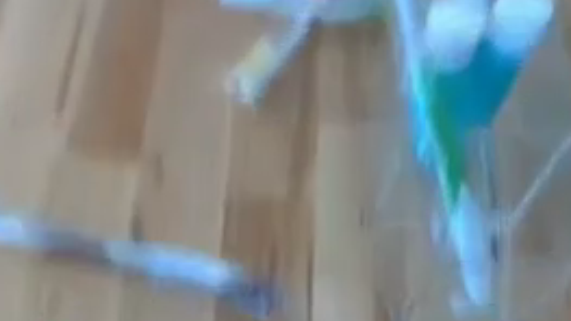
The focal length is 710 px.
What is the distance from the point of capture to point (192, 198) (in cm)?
34.2

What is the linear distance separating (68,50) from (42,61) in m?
0.015

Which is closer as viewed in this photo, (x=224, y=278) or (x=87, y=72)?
(x=224, y=278)

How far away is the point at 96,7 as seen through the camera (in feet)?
1.332

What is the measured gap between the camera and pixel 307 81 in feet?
1.261

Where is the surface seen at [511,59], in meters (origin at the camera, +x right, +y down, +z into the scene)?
(0.090, -0.039, 0.292)

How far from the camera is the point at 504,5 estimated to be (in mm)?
286

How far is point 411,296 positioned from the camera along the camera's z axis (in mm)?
320

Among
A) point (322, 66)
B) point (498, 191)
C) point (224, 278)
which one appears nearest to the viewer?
point (224, 278)

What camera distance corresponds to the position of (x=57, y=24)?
398 mm

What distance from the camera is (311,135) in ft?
1.199

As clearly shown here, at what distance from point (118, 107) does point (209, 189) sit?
0.069m

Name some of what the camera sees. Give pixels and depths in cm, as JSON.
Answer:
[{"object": "cup", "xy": [480, 181], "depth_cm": 35.5}]

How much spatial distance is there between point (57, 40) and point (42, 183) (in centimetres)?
9.1

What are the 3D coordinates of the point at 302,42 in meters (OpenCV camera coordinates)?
(0.009, -0.064, 0.398)

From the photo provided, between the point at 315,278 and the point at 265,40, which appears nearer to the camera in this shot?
the point at 315,278

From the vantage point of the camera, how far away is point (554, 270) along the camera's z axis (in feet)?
1.084
